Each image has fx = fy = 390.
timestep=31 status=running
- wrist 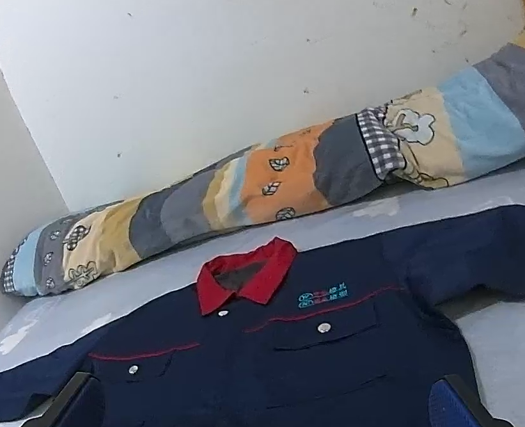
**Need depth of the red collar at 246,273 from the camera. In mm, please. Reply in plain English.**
It's about 642mm away.

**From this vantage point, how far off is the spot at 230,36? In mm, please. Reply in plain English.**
Looks like 1221mm.

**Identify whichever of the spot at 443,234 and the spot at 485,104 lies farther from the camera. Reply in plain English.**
Farther: the spot at 485,104

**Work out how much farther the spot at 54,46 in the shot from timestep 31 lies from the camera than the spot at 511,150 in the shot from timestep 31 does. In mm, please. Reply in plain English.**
by 732mm

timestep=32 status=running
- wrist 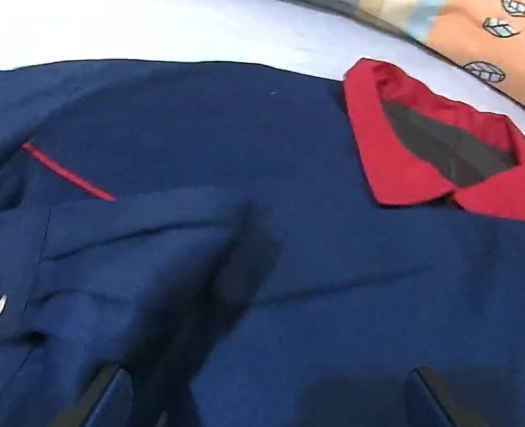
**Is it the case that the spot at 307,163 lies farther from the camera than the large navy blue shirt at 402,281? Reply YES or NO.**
YES

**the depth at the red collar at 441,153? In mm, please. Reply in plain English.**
Roughly 267mm from the viewpoint.

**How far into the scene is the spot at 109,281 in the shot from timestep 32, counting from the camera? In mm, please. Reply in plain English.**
144mm, roughly.

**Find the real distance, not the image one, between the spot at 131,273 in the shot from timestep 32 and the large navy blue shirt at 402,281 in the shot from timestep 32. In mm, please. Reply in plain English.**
Close to 129mm.

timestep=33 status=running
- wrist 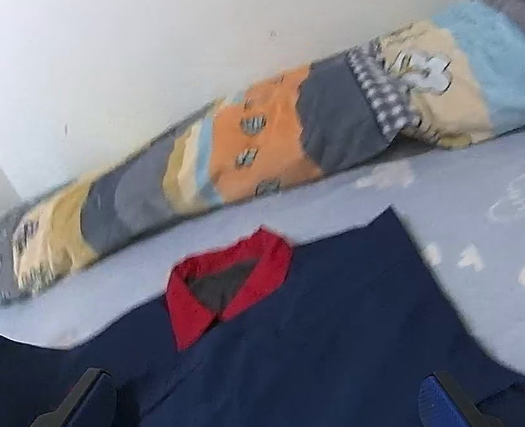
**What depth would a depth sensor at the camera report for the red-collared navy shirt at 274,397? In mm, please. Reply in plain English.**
Approximately 312mm.

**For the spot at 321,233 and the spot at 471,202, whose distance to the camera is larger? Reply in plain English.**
The spot at 321,233, I'd say.

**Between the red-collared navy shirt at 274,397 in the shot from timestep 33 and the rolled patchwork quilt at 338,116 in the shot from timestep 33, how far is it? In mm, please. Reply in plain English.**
395mm or so.

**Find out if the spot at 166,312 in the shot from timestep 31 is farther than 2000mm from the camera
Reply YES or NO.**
NO

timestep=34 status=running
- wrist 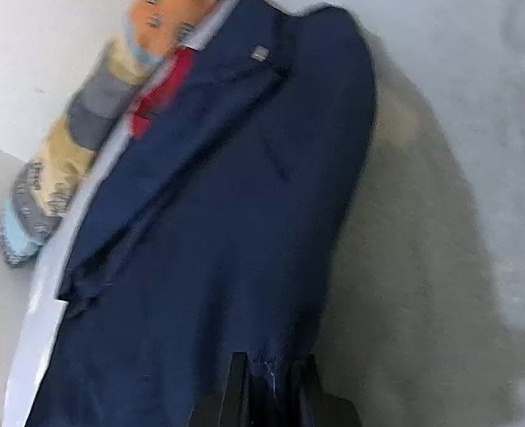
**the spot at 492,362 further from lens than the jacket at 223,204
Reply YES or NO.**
NO

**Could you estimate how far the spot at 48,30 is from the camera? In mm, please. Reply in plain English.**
Around 1140mm.

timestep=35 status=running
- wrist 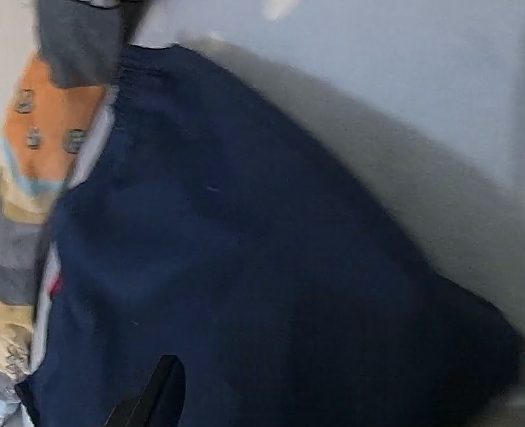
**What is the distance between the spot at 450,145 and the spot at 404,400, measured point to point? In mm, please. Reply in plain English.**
About 74mm, straight-line.

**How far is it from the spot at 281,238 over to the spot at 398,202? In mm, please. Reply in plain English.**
Roughly 40mm.

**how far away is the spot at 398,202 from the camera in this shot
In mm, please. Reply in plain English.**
It's about 120mm away.

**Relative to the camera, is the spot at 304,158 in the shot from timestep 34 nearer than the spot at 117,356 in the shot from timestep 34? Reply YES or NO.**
YES

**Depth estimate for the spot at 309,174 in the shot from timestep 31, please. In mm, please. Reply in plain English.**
Estimated at 771mm.

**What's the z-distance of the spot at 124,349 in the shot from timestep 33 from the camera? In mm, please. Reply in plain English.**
Approximately 466mm.

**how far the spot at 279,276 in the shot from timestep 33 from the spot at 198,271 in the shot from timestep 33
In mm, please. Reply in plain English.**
That's roughly 146mm.

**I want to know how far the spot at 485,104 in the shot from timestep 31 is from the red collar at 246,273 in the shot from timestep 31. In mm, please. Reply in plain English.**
I get 533mm.

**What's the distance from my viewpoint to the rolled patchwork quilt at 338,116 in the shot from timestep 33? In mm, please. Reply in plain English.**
The rolled patchwork quilt at 338,116 in the shot from timestep 33 sits about 553mm away.

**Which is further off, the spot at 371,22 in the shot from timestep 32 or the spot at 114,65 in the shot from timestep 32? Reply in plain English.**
It would be the spot at 371,22 in the shot from timestep 32.

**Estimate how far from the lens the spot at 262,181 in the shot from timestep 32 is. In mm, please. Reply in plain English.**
Roughly 220mm from the viewpoint.

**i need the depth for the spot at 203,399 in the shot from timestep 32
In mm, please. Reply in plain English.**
140mm.

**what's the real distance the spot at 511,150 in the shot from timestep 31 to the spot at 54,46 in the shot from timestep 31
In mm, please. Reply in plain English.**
I get 1542mm.

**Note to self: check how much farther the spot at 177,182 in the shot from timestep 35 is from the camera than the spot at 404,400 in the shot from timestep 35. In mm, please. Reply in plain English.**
Roughly 104mm farther from the camera.

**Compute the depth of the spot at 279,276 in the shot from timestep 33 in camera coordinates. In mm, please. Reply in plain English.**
Roughly 439mm from the viewpoint.

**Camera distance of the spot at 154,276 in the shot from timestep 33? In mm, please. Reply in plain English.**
Looks like 628mm.

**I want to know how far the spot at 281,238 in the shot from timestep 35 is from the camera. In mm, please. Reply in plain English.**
The camera is 132mm from the spot at 281,238 in the shot from timestep 35.

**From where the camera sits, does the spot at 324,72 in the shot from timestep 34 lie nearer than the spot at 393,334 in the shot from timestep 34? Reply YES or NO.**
NO

